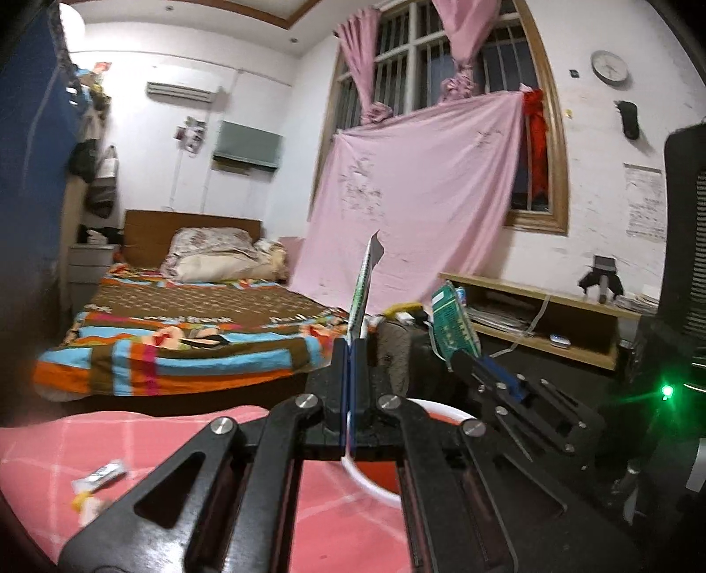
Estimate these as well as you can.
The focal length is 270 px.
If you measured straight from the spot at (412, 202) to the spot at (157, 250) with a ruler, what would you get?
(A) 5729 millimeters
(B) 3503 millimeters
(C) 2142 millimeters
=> C
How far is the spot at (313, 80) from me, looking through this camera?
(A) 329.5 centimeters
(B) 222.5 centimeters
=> B
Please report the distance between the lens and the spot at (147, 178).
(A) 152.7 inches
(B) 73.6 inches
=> B
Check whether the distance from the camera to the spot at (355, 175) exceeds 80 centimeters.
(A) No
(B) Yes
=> B
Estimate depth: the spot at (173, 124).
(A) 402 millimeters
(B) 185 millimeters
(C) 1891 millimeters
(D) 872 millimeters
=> C
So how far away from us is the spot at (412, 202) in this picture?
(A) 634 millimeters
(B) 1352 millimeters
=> B
